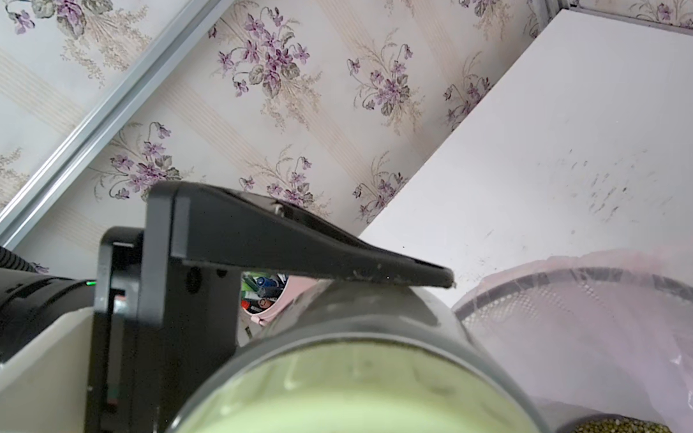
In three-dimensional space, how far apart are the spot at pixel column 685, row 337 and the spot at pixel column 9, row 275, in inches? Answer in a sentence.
The estimated distance from the spot at pixel column 9, row 275 to the spot at pixel column 685, row 337 is 12.1 inches.
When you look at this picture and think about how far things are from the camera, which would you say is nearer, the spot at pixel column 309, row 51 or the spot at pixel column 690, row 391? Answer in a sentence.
Of the spot at pixel column 309, row 51 and the spot at pixel column 690, row 391, the camera is closer to the spot at pixel column 690, row 391.
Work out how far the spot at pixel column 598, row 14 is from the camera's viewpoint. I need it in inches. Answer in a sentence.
The depth of the spot at pixel column 598, row 14 is 27.4 inches.
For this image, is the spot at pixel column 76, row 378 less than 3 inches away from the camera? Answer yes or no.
no
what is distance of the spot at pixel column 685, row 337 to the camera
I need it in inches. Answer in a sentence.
The estimated depth of the spot at pixel column 685, row 337 from the camera is 8.3 inches.
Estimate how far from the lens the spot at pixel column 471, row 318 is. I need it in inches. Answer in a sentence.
The depth at the spot at pixel column 471, row 318 is 10.7 inches.
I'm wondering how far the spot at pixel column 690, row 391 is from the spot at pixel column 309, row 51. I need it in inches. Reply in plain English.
Straight-line distance, the spot at pixel column 309, row 51 to the spot at pixel column 690, row 391: 21.9 inches.
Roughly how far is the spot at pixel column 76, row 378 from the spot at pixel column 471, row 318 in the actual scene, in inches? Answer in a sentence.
The 3D distance between the spot at pixel column 76, row 378 and the spot at pixel column 471, row 318 comes to 8.6 inches.
